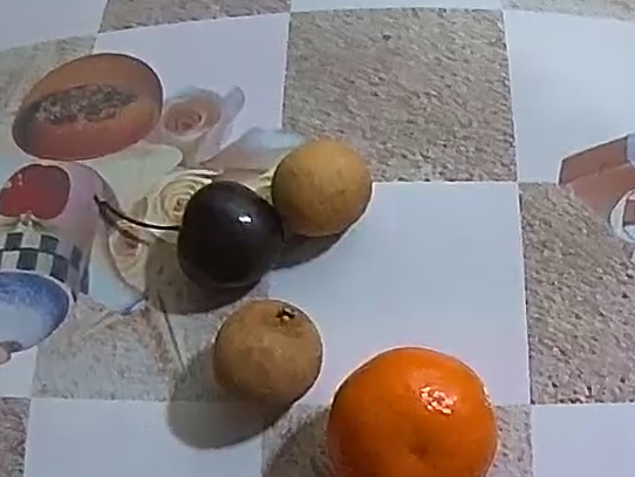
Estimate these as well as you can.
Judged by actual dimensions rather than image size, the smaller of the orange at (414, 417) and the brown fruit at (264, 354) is the brown fruit.
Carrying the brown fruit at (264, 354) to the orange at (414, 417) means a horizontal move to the right in the frame.
